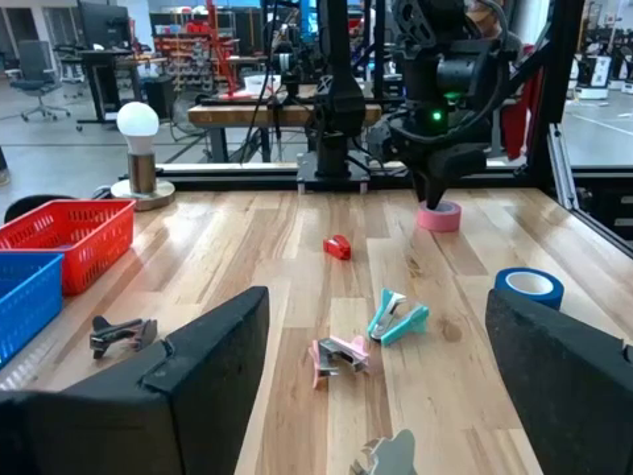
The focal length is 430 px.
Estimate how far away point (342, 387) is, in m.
0.327
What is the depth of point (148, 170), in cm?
67.4
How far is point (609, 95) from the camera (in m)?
4.331
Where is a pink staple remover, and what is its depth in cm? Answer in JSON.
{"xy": [331, 347], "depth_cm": 34.8}
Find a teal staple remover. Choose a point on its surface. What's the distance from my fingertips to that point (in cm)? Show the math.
Where the fingertips would meet: pixel (381, 317), depth ≈ 11.0 cm
Teal staple remover: pixel (389, 327), depth ≈ 38.5 cm
Ahead = object depth - fingertip depth = 38.5 - 11.0 = 27.5 cm
Right of the fingertips ≈ 3.3 cm
Down from the fingertips ≈ 5.8 cm
Straight-line distance = √(ahead² + right² + down²) = √(27.5² + 3.3² + 5.8²) = 28.3 cm
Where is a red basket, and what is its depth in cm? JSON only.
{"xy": [85, 239], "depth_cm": 44.6}
